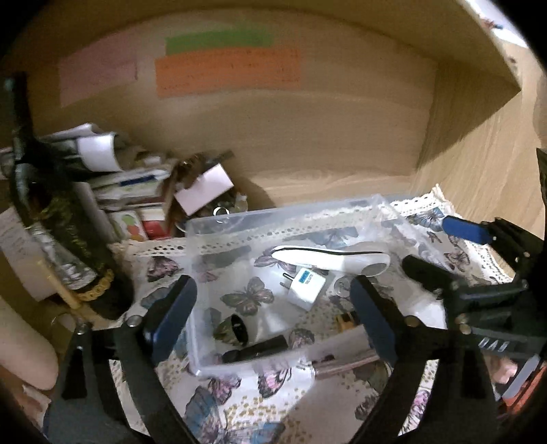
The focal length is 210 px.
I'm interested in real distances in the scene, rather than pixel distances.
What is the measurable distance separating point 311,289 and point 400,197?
325 millimetres

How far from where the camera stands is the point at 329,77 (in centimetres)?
26.1

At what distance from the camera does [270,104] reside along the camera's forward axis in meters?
0.272

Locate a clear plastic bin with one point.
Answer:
(239,218)

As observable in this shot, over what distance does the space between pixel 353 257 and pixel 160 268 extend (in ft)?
0.774

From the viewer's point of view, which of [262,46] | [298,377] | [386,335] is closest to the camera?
[386,335]

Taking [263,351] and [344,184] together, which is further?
[344,184]

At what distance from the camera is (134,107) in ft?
0.704

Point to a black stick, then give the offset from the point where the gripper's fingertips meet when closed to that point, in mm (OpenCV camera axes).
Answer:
[255,348], offset (-15, 80, 32)

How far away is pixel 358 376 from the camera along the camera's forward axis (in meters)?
0.151

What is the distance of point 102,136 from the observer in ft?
0.439

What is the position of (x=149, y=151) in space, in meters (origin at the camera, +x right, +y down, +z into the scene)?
(-0.177, -0.098, 0.250)

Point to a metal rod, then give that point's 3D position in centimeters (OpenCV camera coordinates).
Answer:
(345, 362), at (7.1, 14.1, 16.5)

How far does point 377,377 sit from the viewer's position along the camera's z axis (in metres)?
0.147

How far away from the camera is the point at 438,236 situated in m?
0.312

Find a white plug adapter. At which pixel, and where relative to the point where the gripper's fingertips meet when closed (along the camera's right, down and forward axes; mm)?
(305, 285), offset (32, 29, 65)

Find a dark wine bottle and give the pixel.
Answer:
(45, 211)

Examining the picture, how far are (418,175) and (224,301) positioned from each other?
0.487 meters

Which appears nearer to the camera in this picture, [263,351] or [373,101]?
[263,351]

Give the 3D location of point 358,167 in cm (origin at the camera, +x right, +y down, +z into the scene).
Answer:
(16.8, -10.3, 38.0)

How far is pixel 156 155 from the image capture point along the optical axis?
24.0cm

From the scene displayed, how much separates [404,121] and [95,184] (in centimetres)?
52.3
